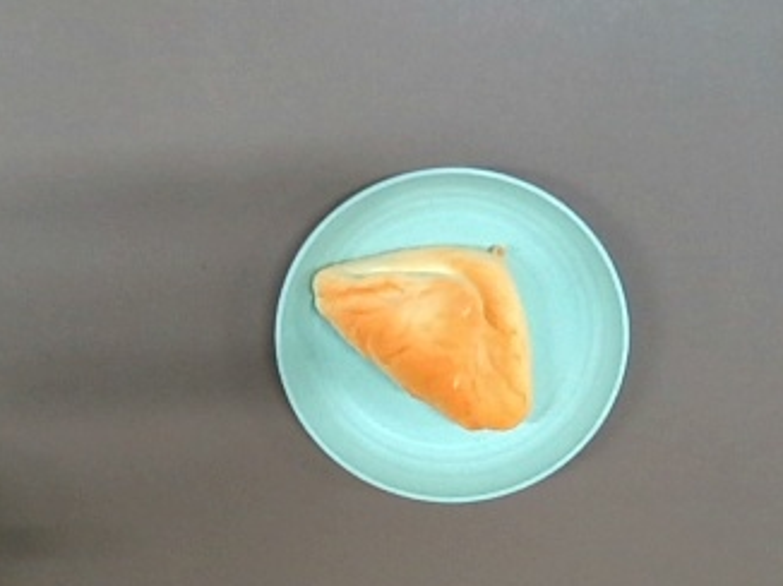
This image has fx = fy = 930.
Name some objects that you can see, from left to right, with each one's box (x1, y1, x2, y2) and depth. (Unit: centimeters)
light blue plate: [276, 168, 629, 502], 52.8 cm
bread slice: [312, 247, 533, 430], 50.6 cm

